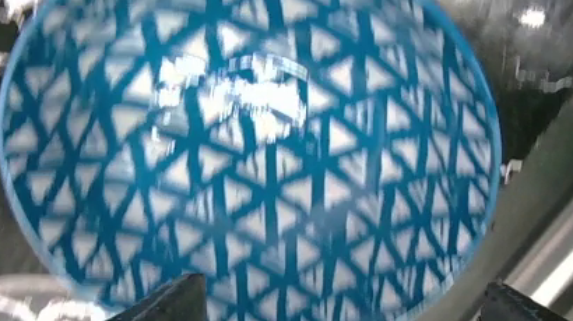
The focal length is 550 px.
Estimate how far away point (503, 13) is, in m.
0.167
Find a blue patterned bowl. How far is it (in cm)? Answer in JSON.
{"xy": [238, 102], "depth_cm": 16.9}
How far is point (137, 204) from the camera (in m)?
0.165
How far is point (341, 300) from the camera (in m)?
0.170
